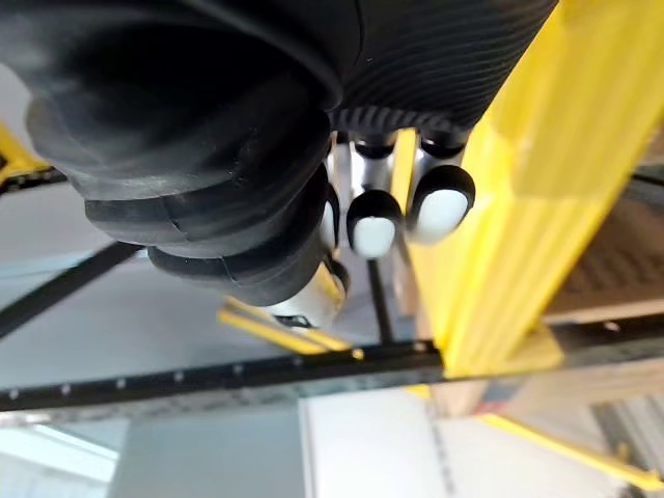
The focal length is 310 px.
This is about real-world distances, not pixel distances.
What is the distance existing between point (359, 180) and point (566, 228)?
0.429ft

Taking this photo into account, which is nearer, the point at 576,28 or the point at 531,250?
the point at 576,28

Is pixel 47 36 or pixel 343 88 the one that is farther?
pixel 343 88

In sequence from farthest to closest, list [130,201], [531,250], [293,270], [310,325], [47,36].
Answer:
1. [531,250]
2. [310,325]
3. [293,270]
4. [130,201]
5. [47,36]

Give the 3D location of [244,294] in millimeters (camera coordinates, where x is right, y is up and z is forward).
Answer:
(-21, -9, 83)

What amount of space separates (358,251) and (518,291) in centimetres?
14.7

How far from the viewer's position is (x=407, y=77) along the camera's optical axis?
0.232ft

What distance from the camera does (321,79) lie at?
55 mm

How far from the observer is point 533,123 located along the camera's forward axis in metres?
0.13

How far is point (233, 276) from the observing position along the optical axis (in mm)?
73

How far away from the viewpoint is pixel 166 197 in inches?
2.08

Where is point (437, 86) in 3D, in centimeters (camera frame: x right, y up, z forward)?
(2.7, 4.2, 7.5)

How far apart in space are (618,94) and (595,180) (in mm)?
43

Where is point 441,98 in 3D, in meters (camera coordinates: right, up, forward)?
(0.030, 0.041, 0.079)

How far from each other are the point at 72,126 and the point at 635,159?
210 mm

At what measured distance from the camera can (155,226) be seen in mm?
57

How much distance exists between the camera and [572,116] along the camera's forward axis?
125 mm

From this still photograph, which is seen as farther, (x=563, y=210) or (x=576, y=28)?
(x=563, y=210)

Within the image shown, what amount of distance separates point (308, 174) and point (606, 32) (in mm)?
121

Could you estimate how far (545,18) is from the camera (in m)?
0.07

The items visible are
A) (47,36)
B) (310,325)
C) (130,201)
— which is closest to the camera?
(47,36)

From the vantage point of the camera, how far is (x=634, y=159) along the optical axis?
0.14 m
